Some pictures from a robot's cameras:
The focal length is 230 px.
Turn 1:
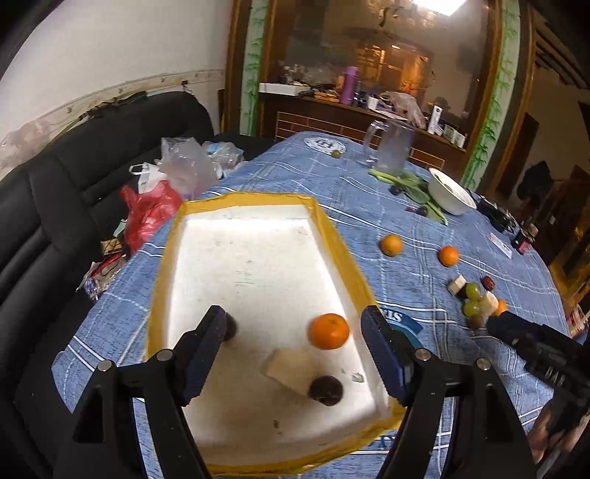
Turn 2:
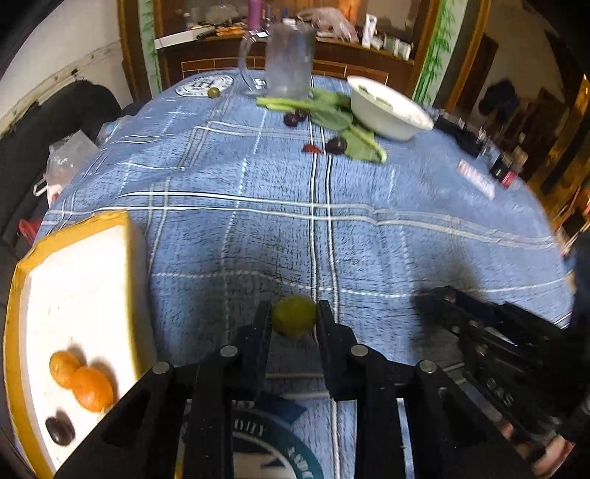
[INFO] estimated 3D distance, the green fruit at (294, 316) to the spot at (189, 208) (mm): 139
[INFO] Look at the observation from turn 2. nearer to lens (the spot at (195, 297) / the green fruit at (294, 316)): green fruit at (294, 316)
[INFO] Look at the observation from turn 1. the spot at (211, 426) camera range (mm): 128
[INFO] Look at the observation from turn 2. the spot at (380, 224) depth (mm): 203
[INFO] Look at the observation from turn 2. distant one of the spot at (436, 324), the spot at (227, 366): spot at (436, 324)
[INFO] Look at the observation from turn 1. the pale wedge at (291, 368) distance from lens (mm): 171
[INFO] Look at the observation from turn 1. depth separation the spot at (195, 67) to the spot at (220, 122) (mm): 447
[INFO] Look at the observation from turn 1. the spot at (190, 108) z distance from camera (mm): 942
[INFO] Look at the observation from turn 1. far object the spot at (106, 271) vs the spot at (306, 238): spot at (106, 271)
